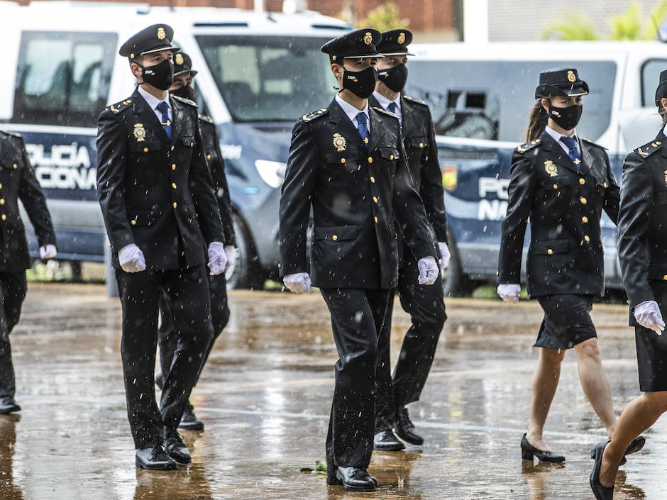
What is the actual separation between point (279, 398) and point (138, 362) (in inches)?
170

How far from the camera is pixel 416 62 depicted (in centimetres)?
3139

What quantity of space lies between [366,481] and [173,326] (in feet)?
8.37

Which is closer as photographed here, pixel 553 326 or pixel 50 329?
pixel 553 326

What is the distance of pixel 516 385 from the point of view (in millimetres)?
20067

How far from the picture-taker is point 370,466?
14712mm

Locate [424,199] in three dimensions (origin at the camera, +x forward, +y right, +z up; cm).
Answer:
(1588, 45, 25)

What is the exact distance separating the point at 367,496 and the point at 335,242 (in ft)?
3.71

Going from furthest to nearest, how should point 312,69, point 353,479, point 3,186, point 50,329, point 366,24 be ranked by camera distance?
point 366,24 → point 312,69 → point 50,329 → point 3,186 → point 353,479

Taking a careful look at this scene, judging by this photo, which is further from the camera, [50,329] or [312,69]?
[312,69]

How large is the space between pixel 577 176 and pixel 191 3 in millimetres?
62910

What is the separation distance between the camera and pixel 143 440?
1479cm

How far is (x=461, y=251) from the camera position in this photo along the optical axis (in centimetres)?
3024

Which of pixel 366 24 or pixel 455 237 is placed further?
pixel 366 24

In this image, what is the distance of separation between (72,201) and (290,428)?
52.1ft

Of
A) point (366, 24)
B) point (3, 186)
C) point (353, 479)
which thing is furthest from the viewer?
point (366, 24)

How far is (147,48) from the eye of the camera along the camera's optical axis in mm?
14778

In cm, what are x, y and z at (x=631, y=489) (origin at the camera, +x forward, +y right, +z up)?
(1361, 127, -101)

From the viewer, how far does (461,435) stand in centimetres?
1646

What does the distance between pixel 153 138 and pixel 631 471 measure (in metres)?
2.68

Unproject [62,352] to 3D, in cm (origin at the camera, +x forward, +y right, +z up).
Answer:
(2418, -205, -77)

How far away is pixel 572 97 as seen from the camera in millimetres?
14824

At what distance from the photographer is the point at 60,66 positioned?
33553mm
